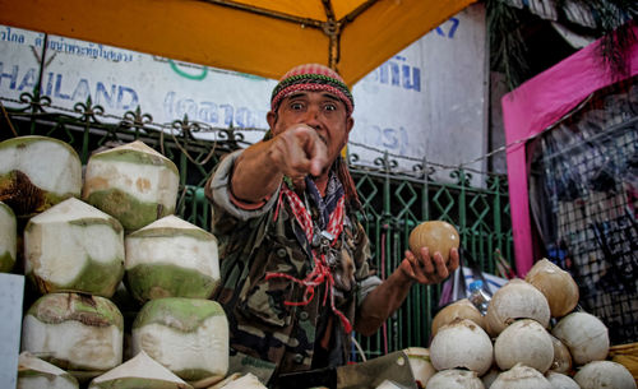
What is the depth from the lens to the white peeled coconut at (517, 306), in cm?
189.0
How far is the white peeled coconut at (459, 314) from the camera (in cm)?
210.9
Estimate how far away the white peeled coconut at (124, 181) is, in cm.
135.6
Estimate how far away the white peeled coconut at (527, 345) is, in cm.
172.5
